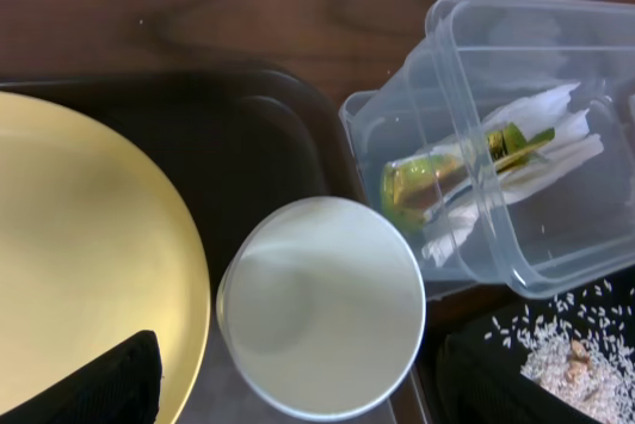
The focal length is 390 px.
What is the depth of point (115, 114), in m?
0.203
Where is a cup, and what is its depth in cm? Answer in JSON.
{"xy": [296, 320], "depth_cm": 19.7}
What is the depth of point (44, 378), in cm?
16.7
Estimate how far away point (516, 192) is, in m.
0.268
